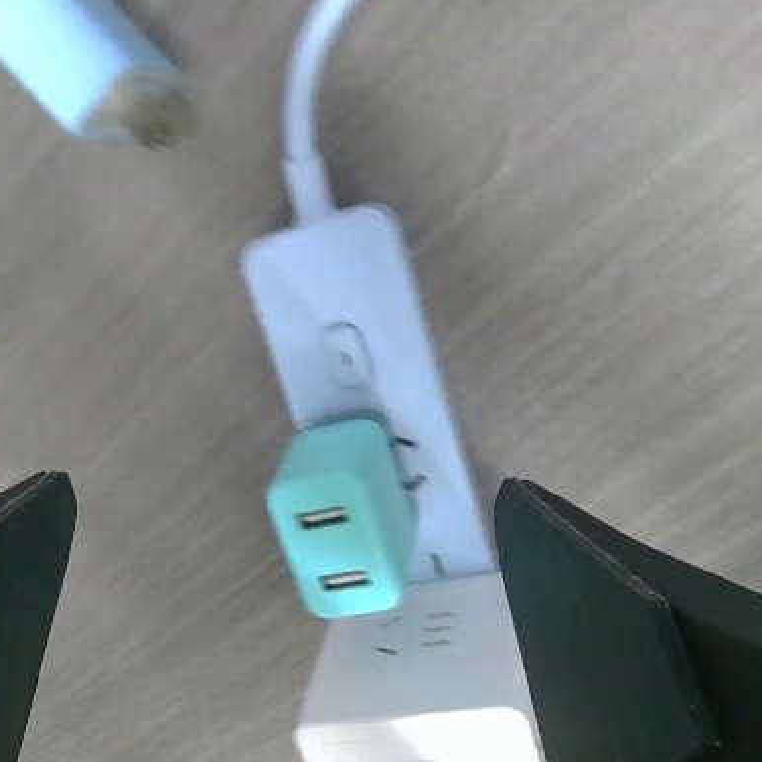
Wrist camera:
(1) Which one's closer to my fingers, the teal plug near (338, 502) or the power strip near (417, 741)?
Solution: the teal plug
